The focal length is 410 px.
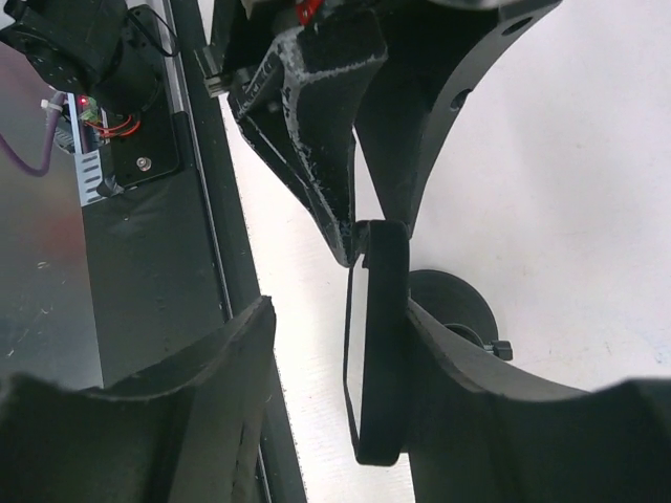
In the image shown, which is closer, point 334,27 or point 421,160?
point 334,27

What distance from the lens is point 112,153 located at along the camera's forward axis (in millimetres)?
413

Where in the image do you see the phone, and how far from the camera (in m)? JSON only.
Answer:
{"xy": [380, 346], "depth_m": 0.120}

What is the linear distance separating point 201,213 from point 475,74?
12.51 inches

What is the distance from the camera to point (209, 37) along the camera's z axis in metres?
0.431

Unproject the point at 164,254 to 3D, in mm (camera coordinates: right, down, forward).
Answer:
(-166, -3, 391)

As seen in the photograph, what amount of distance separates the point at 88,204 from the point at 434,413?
0.434m

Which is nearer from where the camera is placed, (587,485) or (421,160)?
(587,485)

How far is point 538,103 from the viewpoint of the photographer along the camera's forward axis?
0.364m

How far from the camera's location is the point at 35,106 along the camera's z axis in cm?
45.5

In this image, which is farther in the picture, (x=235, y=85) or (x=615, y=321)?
(x=615, y=321)

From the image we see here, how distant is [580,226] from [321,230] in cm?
26.1

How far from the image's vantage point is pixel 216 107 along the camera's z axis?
0.415 m

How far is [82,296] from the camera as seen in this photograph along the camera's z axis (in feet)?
1.307

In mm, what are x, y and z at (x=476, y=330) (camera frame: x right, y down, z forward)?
(113, 59, 330)

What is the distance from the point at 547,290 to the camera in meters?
0.337

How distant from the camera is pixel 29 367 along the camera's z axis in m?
0.395

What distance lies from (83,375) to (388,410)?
1.230 ft
